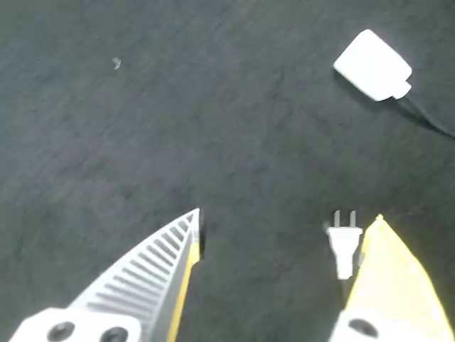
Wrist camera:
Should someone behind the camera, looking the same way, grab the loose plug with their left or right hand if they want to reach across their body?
left
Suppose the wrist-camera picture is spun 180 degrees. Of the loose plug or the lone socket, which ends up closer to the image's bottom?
the lone socket
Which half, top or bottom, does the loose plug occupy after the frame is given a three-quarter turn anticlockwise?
bottom
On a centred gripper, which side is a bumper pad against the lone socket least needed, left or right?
left
